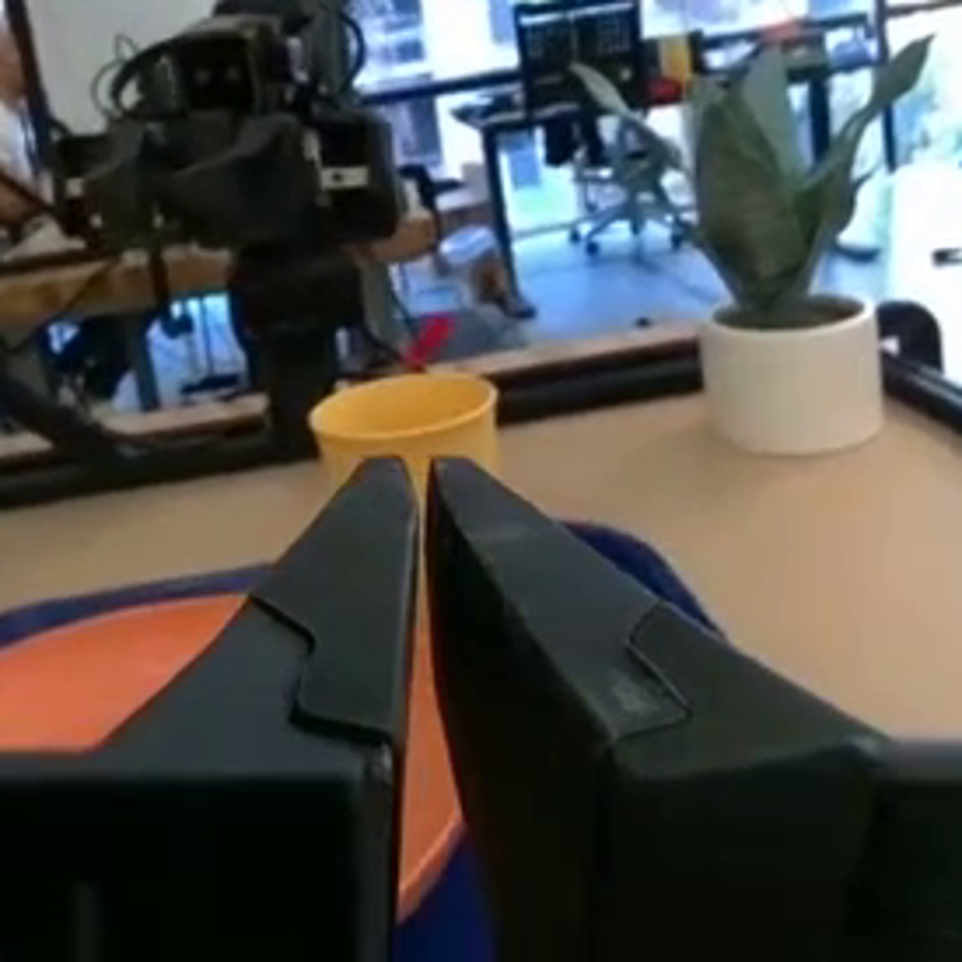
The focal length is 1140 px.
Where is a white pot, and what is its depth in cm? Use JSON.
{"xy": [792, 379], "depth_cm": 64.5}
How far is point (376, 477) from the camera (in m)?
0.097
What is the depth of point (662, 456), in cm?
68.3
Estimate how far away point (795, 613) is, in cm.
48.9
